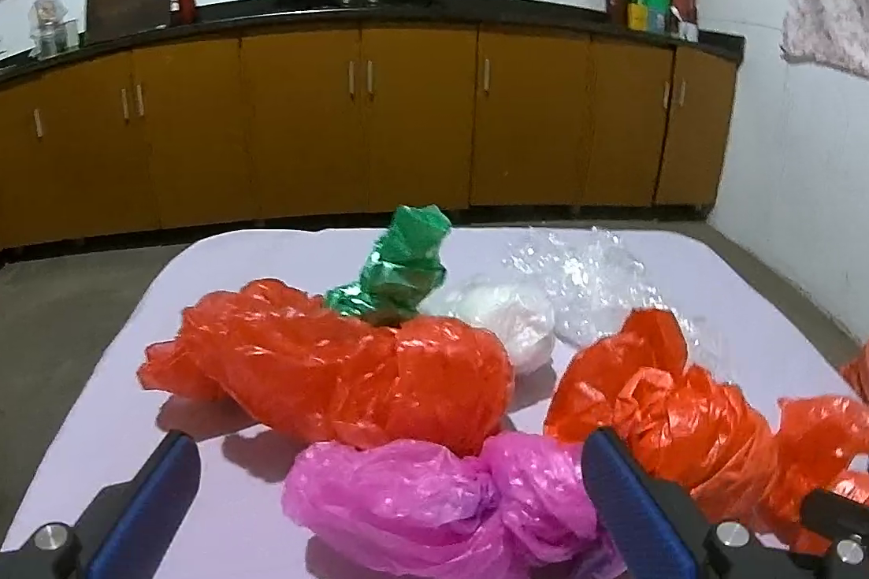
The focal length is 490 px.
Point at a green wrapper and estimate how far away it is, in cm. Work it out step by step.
Location: (404, 263)
Opposite edges: (372, 248), (428, 296)
Apparent size = sqrt((428 - 372)^2 + (296 - 248)^2) = 74 px
Physical size: about 3.6 cm
Distance from the camera = focal length * physical size / apparent size = 490 * 3.6 / 74 = 23.8 cm
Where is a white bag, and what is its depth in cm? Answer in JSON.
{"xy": [506, 318], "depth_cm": 25.7}
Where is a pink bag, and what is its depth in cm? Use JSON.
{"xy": [443, 515], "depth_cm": 14.4}
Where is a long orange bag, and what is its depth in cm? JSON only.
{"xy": [696, 421], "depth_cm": 16.2}
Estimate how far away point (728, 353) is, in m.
0.29
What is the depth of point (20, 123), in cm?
127.5
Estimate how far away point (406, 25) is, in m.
1.33
